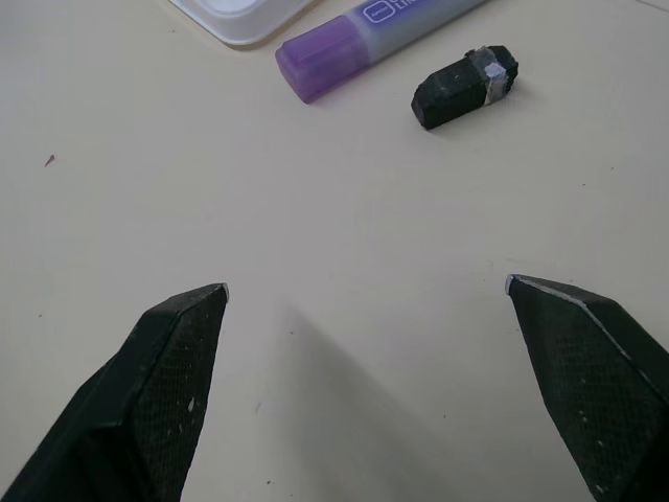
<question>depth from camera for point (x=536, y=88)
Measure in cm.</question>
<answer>Close to 16.8cm.</answer>
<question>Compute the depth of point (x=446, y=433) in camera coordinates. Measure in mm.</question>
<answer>That's 113mm.</answer>
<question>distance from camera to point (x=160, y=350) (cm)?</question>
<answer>The camera is 6.5cm from point (x=160, y=350).</answer>
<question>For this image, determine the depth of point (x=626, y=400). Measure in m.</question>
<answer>About 0.062m.</answer>
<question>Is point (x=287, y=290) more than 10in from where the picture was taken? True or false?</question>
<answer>false</answer>
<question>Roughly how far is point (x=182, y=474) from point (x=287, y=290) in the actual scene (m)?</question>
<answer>0.079m or so.</answer>
